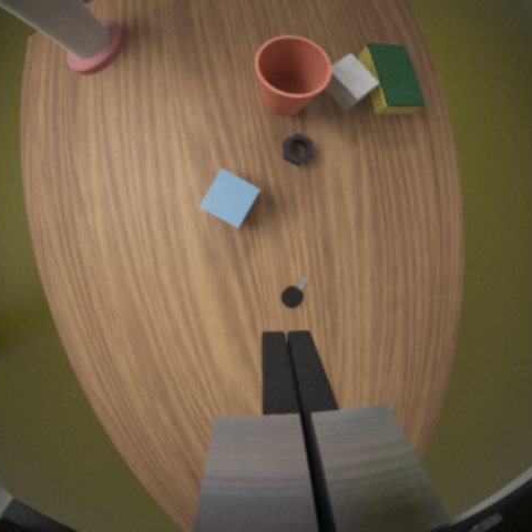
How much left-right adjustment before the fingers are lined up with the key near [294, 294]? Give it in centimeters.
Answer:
Just about 3.3 cm to the right.
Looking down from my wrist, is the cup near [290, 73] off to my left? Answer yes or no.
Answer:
no
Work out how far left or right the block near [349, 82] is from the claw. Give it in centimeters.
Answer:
Best guess: 8.8 cm to the right.
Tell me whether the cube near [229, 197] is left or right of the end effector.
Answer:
Left, judging by the image.
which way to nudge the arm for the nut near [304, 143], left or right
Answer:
Right, judging by the image.
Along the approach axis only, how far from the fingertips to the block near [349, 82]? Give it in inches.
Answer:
Close to 7.0 in.
